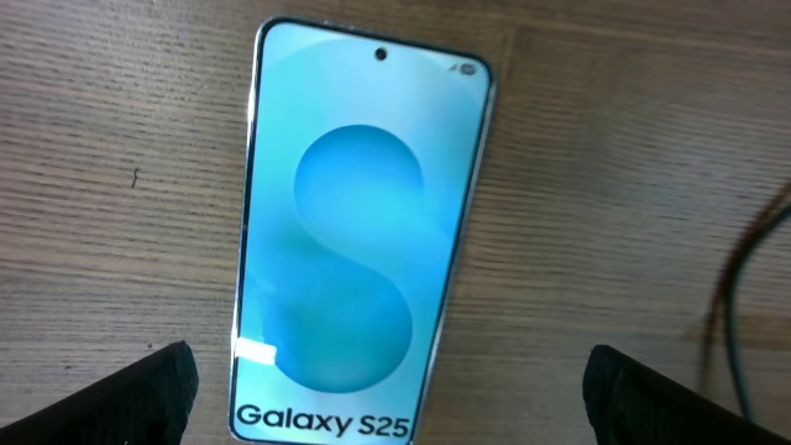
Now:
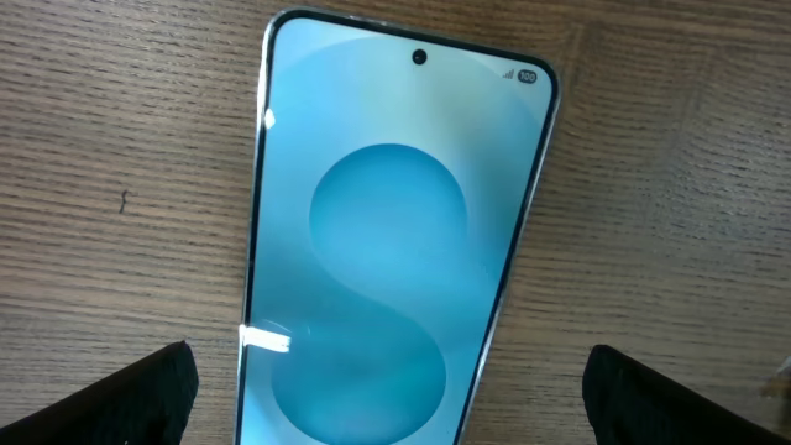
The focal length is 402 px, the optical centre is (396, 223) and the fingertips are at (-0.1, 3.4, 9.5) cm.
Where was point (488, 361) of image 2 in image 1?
[448, 315]
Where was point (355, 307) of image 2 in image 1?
[334, 266]
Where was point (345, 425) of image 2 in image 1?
[327, 373]
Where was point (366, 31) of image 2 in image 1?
[338, 34]
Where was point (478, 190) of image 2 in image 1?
[434, 164]
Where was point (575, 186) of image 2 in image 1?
[514, 161]
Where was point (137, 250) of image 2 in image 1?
[146, 220]
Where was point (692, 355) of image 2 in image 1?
[623, 307]
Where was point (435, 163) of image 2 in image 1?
[398, 141]
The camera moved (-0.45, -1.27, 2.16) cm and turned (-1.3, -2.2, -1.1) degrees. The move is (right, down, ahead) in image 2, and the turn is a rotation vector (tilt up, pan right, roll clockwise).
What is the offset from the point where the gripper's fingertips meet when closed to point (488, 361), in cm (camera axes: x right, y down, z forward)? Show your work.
Same point in image 1: (448, 315)
Lens distortion: small
With the camera's turn undone = (448, 315) rotated by (1.3, 2.2, 1.1) degrees = (462, 307)
Shift in y = 307 - 361 = -54 px
Pixels from centre = 307 - 223 = 84 px
Depth = (focal length * move down - pixels from centre * move ahead) / shift = (402 * (-1.27) - 84 * 2.16) / (-54) = (-510.54 - 181.44) / (-54) = -691.98 / (-54) = 12.8 cm
Right of the camera = (x - centre x) * depth / focal length = (488 - 396) * 12.8 / 402 = 2.9 cm
Down from the camera = (y - centre y) * depth / focal length = (361 - 223) * 12.8 / 402 = 4.4 cm
From the fingertips = (right, down, depth) - fingertips = (2.9, 4.4, 12.8) - (-0.1, 3.4, 9.5) = (3.0, 1.0, 3.3) cm
Between the fingers? no
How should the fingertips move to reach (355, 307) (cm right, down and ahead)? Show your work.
Same point in image 1: (334, 266)
Lens distortion: small
With the camera's turn undone = (334, 266) rotated by (1.3, 2.2, 1.1) degrees = (349, 256)
Shift in y = 256 - 307 = -51 px
Pixels from centre = 256 - 223 = 33 px
Depth = (focal length * move down - pixels from centre * move ahead) / shift = (402 * (-1.27) - 33 * 2.16) / (-51) = (-510.54 - 71.28) / (-51) = -581.82 / (-51) = 11.4 cm
Right of the camera = (x - centre x) * depth / focal length = (355 - 396) * 11.4 / 402 = -1.2 cm
Down from the camera = (y - centre y) * depth / focal length = (307 - 223) * 11.4 / 402 = 2.4 cm
From the fingertips = (right, down, depth) - fingertips = (-1.2, 2.4, 11.4) - (-0.1, 3.4, 9.5) = (-1.1, -1.0, 1.9) cm
Between the fingers? no
